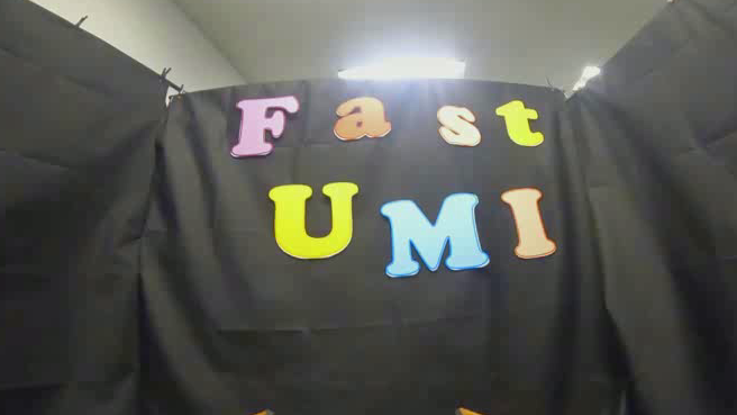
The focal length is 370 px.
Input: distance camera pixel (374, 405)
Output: 3.4 feet
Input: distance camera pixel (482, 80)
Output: 5.7 feet
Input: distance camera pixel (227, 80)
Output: 10.5 feet
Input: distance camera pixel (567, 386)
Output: 3.4 feet
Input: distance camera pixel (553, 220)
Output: 4.3 feet
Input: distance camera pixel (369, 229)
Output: 4.5 feet
